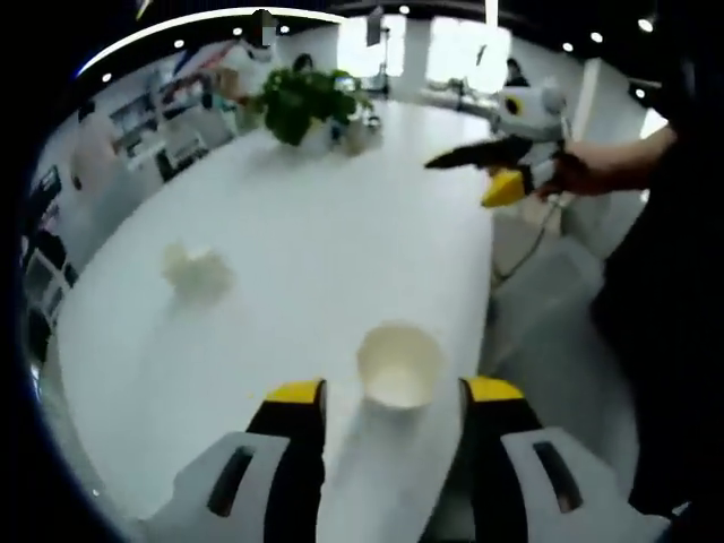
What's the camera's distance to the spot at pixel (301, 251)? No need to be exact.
About 39 centimetres.

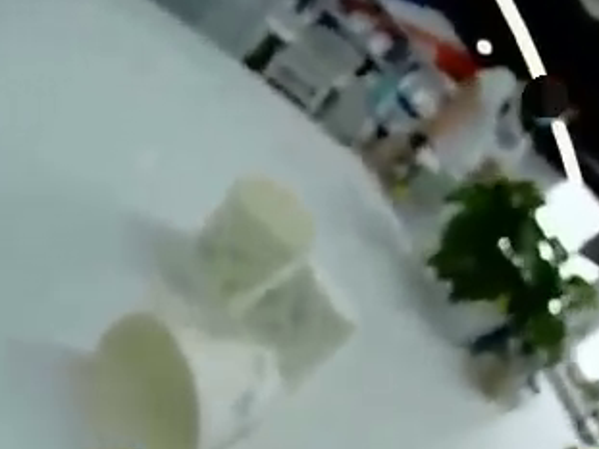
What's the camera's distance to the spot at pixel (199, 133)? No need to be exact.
About 49 centimetres.

